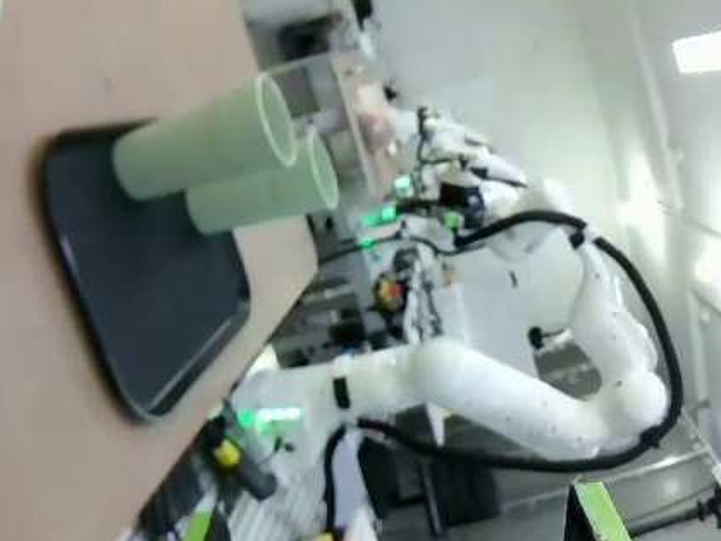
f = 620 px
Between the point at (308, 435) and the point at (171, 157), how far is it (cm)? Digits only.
66.2
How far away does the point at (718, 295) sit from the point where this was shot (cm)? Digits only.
333.2
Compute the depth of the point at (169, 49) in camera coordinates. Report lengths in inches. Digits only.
29.6
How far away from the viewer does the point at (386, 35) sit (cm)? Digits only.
462.8
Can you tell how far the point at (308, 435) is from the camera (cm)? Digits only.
108.1
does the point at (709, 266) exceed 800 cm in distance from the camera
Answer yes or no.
No.
